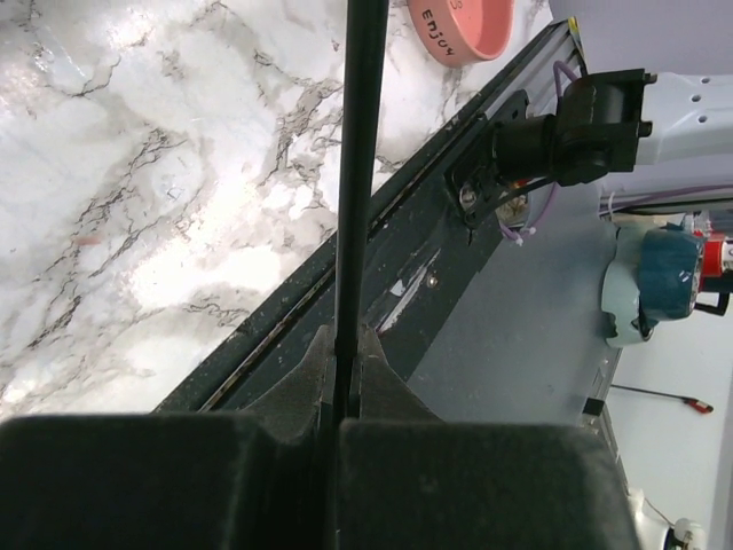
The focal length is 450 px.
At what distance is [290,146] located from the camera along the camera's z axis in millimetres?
303

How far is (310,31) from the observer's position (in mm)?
312

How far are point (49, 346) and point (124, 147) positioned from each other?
10.4 cm

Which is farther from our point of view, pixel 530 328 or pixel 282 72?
pixel 530 328

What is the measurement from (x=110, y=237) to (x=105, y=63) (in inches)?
3.41

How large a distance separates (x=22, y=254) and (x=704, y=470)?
8.375 feet

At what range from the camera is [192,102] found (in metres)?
0.254

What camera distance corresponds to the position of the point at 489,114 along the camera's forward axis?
48.8 centimetres

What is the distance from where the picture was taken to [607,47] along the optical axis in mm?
635

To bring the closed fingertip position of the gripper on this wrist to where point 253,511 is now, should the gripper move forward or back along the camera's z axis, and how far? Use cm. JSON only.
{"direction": "back", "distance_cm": 10.5}

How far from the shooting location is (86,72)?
0.707 feet

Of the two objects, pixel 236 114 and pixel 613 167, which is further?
pixel 613 167

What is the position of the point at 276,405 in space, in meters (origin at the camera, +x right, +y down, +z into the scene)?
(-0.017, 0.023, 0.083)

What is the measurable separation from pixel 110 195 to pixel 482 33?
15.36 inches

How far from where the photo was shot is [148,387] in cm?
24.1

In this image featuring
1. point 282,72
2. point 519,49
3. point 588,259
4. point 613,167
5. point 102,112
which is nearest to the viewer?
point 102,112

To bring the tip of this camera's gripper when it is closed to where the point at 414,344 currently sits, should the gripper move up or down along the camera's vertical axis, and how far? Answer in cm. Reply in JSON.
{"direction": "down", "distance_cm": 3.8}

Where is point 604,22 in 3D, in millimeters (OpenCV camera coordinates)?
(327, -359, 618)

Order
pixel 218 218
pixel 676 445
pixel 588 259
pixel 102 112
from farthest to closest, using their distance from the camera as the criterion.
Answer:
1. pixel 676 445
2. pixel 588 259
3. pixel 218 218
4. pixel 102 112

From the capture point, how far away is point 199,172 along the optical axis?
10.17 inches

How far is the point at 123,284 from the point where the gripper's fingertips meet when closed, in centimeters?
14.7

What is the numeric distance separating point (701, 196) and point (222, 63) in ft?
2.295

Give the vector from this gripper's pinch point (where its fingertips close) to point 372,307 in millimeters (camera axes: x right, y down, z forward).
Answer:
(9, 3, 217)

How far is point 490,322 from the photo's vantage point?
49.8 cm

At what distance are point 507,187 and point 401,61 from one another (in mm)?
188

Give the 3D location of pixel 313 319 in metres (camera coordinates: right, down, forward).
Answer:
(-0.041, 0.028, 0.324)

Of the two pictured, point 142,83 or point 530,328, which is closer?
point 142,83
